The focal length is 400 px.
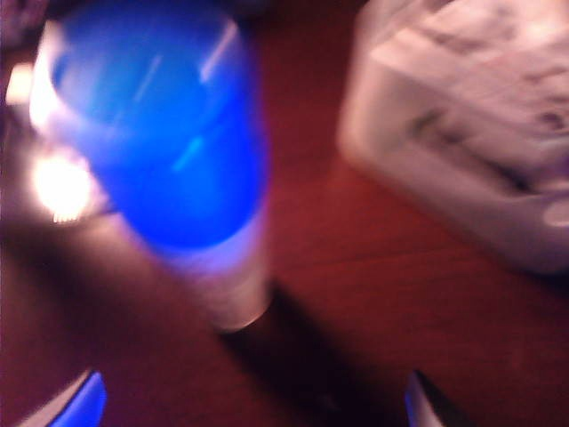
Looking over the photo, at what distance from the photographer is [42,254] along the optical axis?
0.645ft

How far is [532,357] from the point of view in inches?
7.48

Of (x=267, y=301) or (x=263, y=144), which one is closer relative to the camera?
(x=267, y=301)

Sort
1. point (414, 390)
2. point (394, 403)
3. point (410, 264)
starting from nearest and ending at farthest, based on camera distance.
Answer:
point (414, 390) → point (394, 403) → point (410, 264)

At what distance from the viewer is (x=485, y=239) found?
215mm

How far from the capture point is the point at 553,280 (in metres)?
0.207

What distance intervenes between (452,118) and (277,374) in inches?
5.39

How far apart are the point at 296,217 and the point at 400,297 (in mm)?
66

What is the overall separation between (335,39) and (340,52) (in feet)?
0.037

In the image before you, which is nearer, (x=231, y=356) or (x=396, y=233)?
(x=231, y=356)

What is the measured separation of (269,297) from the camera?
19.4 centimetres

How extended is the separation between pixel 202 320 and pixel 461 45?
0.172m

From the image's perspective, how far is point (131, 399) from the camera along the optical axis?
0.561ft

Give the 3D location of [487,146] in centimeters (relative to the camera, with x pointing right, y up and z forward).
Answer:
(8.6, 3.0, 17.8)

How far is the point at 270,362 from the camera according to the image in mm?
181

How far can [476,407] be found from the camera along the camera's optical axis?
0.179 meters

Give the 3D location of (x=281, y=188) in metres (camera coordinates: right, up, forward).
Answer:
(-0.006, 0.015, 0.222)
